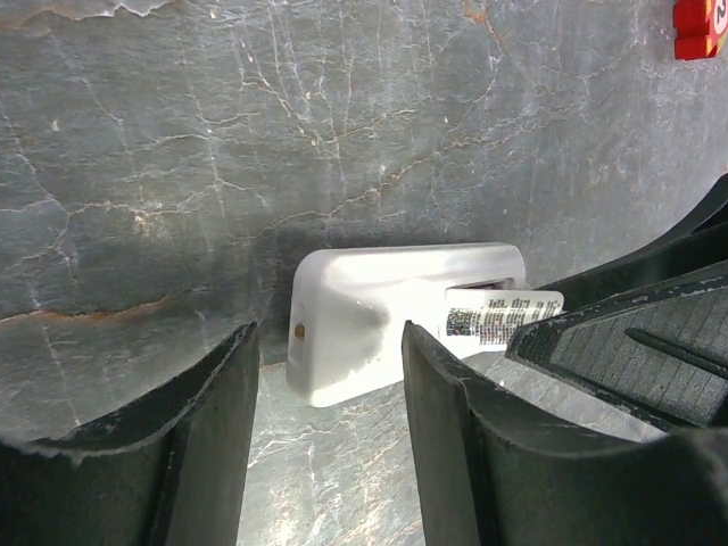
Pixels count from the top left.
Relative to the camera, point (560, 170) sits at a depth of 27 centimetres.
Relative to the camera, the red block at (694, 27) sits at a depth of 33 centimetres.
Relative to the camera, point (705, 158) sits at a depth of 43 centimetres.
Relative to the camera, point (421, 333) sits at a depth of 13 centimetres.
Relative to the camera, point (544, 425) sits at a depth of 8 centimetres.
